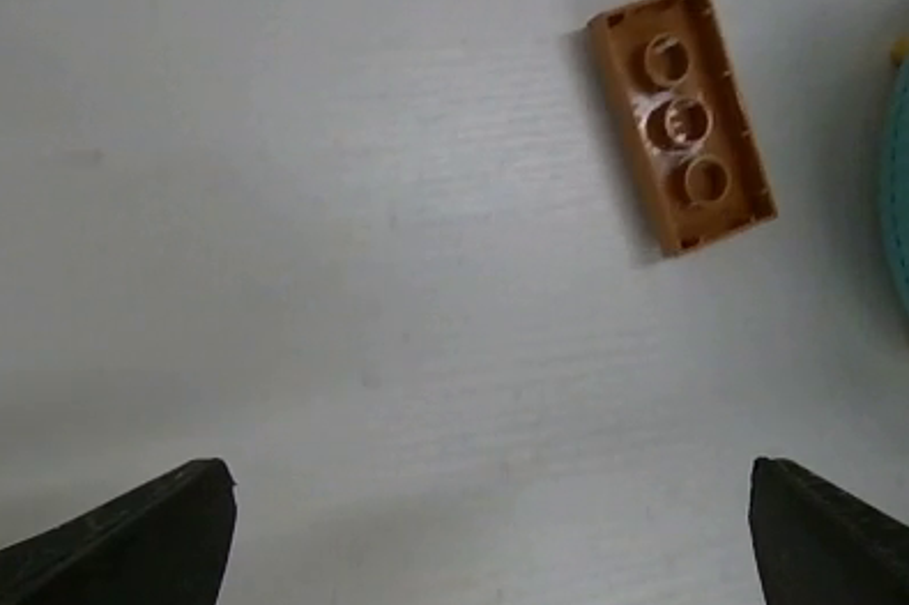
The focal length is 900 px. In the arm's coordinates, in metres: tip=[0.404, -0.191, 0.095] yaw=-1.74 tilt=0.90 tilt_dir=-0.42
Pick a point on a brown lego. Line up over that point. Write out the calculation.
Brown lego: at (659, 47)
Spot straight below the gripper: (403, 436)
Error right in the image ≈ 0.066 m
Error up in the image ≈ 0.100 m
Image right, in the arm's axes = (cos(yaw), sin(yaw)) = (cos(-1.74), sin(-1.74)) = (-0.168, -0.986)
Image up, in the arm's axes = (-sin(yaw), cos(yaw)) = (0.986, -0.168)
Move = error right · image right + error up · image up = 0.066 · (-0.168, -0.986) + 0.100 · (0.986, -0.168) = (0.088, -0.082) m
Target = tip + move = (0.404, -0.191) + (0.088, -0.082) = (0.492, -0.273) m
Length of the move = √(0.088² + (-0.082)²) = 0.120 m
Lined up already (within 0.02 m)? 0.120 ≥ 0.02, so no
